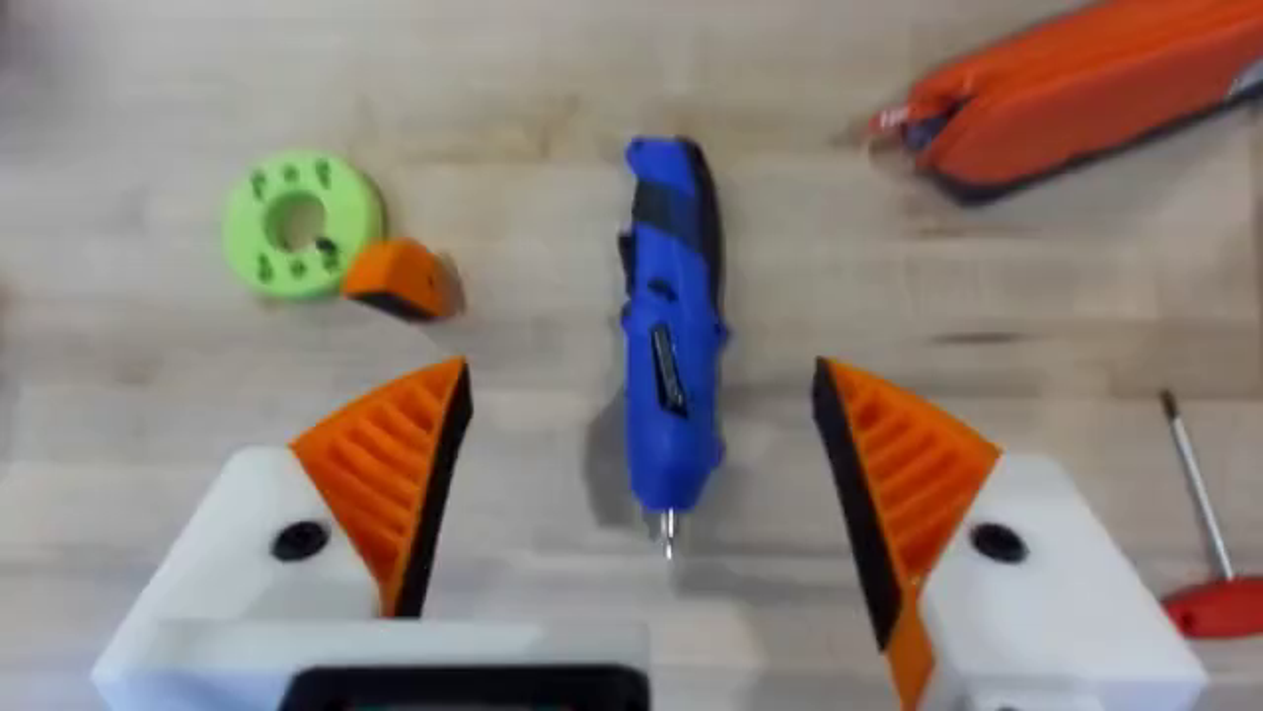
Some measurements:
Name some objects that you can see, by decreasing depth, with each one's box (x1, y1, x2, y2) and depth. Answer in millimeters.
green round ring: [223, 152, 383, 300], 412 mm
blue electric screwdriver: [618, 136, 728, 559], 375 mm
red handled screwdriver: [1160, 391, 1263, 640], 355 mm
orange plastic block: [341, 239, 458, 322], 354 mm
orange utility knife: [870, 0, 1263, 203], 320 mm

